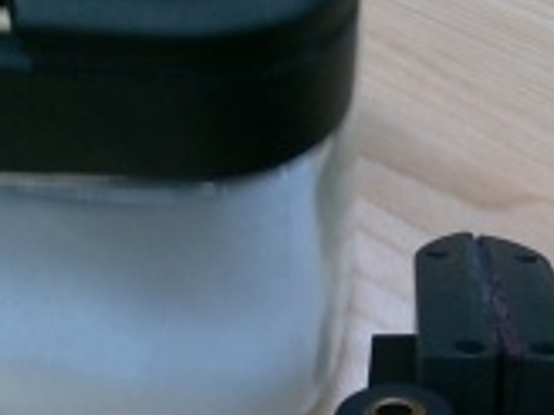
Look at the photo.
<question>The jar at (79, 156) to pixel (184, 177), how far, in cm?</question>
<answer>1.0 cm</answer>
<question>nearer the camera? pixel (200, 355) or pixel (477, 322)
A: pixel (200, 355)
B: pixel (477, 322)</question>
<answer>B: pixel (477, 322)</answer>
<question>If I'm looking through this camera, how far away is the jar at (79, 156)?
A: 8.1 cm
B: 5.2 cm
C: 3.3 cm
D: 12.8 cm</question>
<answer>A: 8.1 cm</answer>
<question>Let me know whether pixel (197, 59) is farther from the camera than 4 cm.
A: No
B: Yes</question>
<answer>B: Yes</answer>
<question>At what distance from the camera does pixel (184, 177) appear?
A: 8.3 cm
B: 2.1 cm
C: 4.2 cm
D: 16.4 cm</question>
<answer>A: 8.3 cm</answer>
<question>between pixel (383, 190) and pixel (234, 396) which is further from camera
A: pixel (234, 396)
B: pixel (383, 190)</question>
<answer>B: pixel (383, 190)</answer>
<question>At what distance from the camera does pixel (515, 99) appear?
A: 78.3 cm
B: 10.1 cm
C: 39.6 cm
D: 20.0 cm</question>
<answer>D: 20.0 cm</answer>
<question>Checking: how far is pixel (200, 355) from pixel (197, 59)?
A: 2.7 cm
B: 5.8 cm</question>
<answer>B: 5.8 cm</answer>
